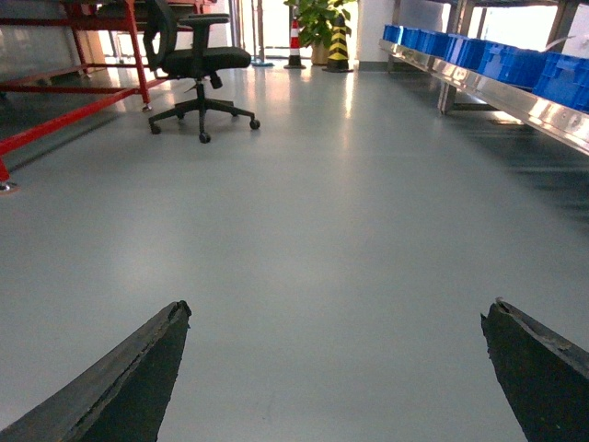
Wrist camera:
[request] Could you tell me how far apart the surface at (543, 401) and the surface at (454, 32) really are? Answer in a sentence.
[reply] The surface at (543, 401) and the surface at (454, 32) sit about 2.810 metres from each other.
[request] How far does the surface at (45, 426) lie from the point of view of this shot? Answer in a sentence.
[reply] Measured from the camera, the surface at (45, 426) is 0.062 metres away.
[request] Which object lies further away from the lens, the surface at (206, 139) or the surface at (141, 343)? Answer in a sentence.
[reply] Of the surface at (206, 139) and the surface at (141, 343), the one with the larger depth is the surface at (206, 139).
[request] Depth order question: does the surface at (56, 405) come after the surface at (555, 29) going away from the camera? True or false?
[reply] False.
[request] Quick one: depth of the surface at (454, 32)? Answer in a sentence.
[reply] The surface at (454, 32) sits 2.375 metres from the camera.
